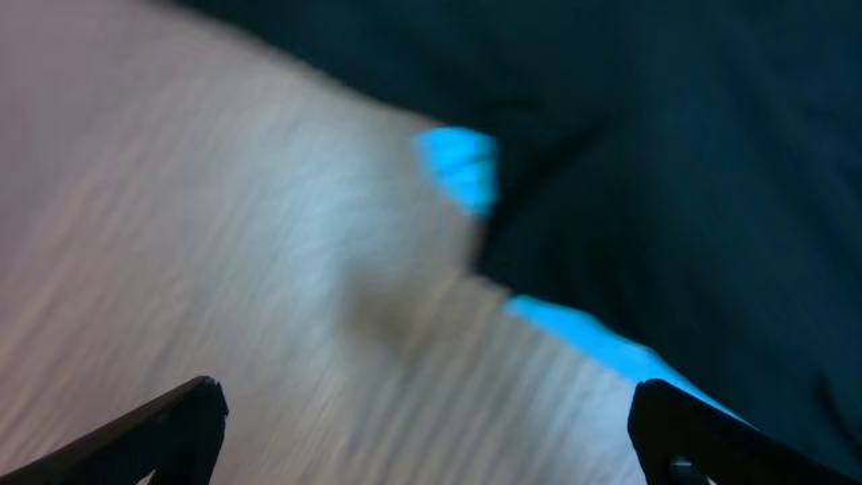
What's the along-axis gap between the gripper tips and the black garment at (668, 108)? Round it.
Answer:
5 in.
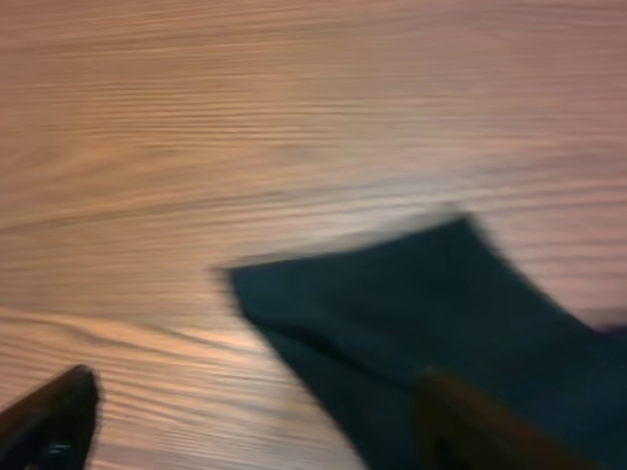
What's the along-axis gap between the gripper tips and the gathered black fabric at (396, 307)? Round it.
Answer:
5 in.
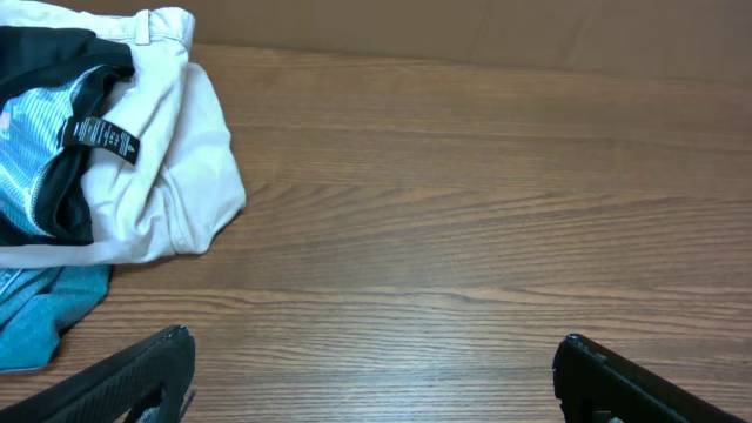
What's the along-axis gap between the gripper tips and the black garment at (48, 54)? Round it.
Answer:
10 in.
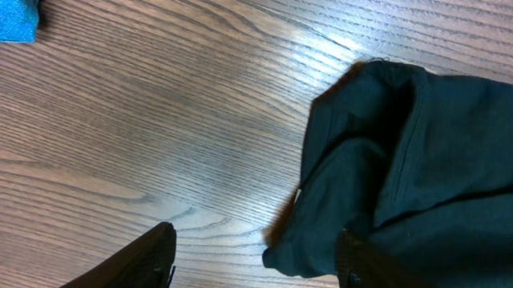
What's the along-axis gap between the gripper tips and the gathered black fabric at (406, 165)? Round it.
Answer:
4 in.
